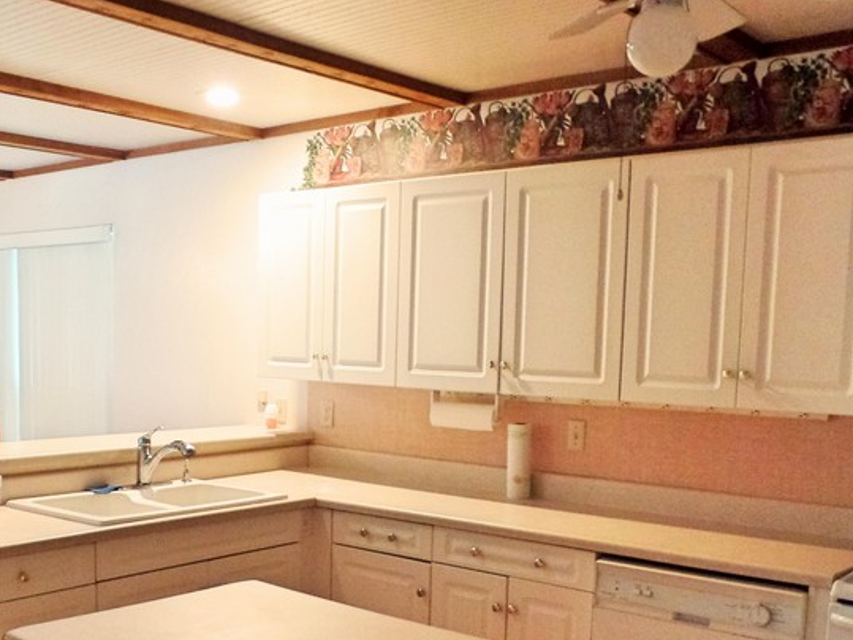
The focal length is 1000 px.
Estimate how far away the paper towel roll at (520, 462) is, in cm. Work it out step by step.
Opposite edges: (518, 422), (518, 502)
Actual size: about 28.5 cm
Size in pixels = 502 - 422 = 80 px
Distance from the camera = focal length * actual size / size in pixels = 1000 * 28.5 / 80 = 356.2 cm
